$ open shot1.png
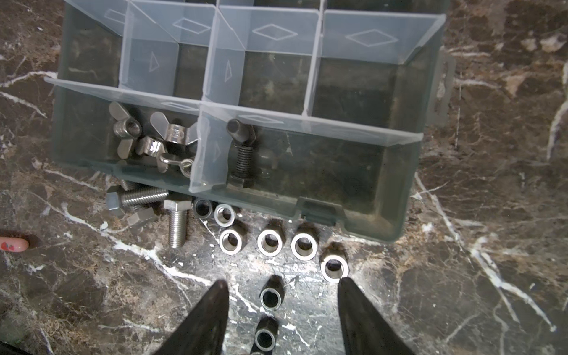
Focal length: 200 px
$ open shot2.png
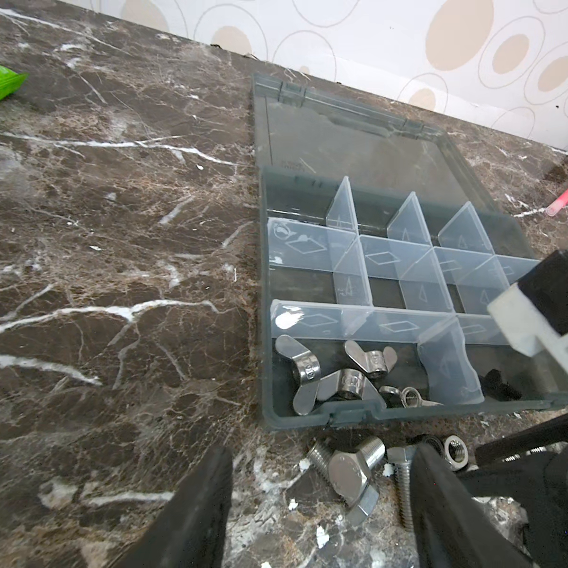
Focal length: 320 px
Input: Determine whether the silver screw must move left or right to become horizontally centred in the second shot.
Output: left
